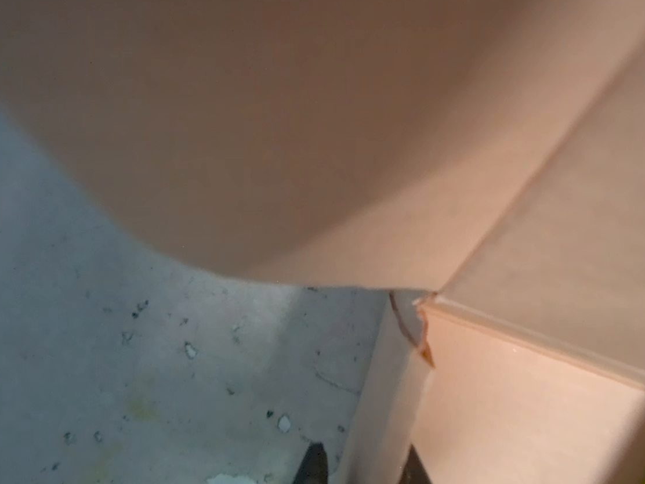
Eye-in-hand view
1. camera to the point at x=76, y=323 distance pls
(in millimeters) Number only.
135
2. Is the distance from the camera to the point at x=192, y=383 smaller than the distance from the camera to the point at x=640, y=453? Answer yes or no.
No.
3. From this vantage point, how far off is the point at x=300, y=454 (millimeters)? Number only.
122
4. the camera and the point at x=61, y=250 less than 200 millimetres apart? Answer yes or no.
Yes.
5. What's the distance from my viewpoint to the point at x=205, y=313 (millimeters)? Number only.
124
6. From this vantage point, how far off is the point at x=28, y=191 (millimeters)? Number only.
134
